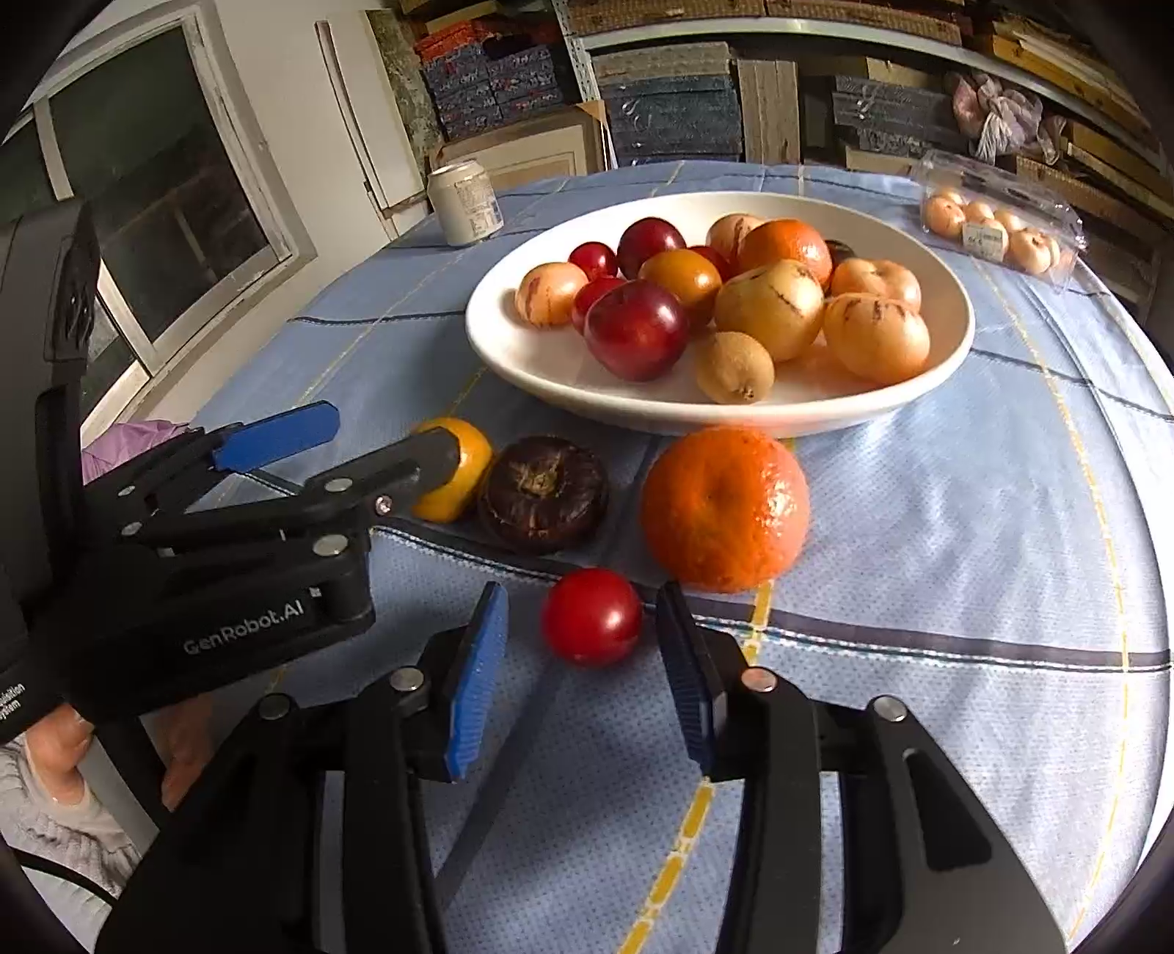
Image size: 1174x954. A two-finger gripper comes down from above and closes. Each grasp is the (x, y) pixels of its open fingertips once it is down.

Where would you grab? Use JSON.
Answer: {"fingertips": [[584, 539], [605, 742]]}

